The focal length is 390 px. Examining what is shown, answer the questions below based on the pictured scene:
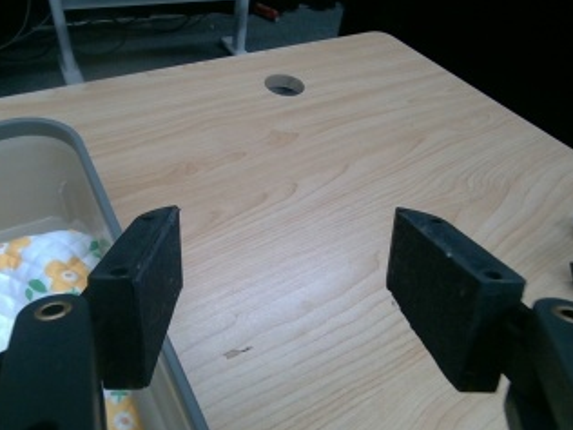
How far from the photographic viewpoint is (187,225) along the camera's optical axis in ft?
1.022

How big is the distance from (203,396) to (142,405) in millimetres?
47

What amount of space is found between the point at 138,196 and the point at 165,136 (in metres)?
0.083

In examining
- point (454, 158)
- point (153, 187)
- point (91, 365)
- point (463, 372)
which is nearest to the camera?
point (91, 365)

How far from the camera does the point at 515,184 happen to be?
1.395 ft

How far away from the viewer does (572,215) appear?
0.407 m

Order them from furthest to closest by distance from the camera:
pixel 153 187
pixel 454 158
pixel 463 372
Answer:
pixel 454 158
pixel 153 187
pixel 463 372

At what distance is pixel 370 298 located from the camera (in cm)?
29.9

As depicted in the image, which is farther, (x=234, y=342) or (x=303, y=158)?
(x=303, y=158)

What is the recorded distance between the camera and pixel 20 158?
0.789 ft

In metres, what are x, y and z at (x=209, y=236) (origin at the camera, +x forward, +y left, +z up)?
(0.308, 0.062, -0.017)

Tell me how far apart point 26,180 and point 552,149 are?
1.761ft

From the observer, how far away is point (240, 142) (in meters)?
0.391

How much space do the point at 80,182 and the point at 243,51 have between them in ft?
5.313

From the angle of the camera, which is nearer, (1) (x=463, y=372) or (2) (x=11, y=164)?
(1) (x=463, y=372)

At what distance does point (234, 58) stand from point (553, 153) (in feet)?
1.284

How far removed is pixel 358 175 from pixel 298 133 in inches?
3.09

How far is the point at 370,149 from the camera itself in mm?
420

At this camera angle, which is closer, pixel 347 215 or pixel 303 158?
pixel 347 215

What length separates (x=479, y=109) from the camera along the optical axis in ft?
1.691

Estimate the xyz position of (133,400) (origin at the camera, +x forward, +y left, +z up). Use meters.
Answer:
(0.193, 0.078, -0.095)

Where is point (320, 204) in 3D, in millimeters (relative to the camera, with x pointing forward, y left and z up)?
(353, -29, 10)

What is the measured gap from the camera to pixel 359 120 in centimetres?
45.2
